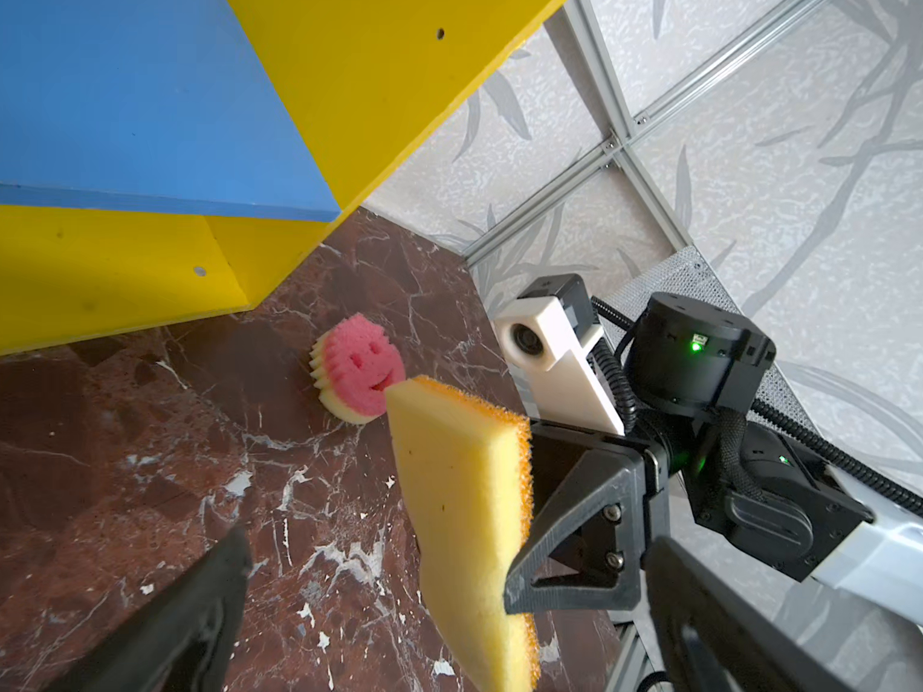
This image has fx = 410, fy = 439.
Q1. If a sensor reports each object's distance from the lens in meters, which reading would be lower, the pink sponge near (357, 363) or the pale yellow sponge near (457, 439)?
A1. the pale yellow sponge

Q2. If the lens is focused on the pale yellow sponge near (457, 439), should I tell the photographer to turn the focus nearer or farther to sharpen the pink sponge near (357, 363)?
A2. farther

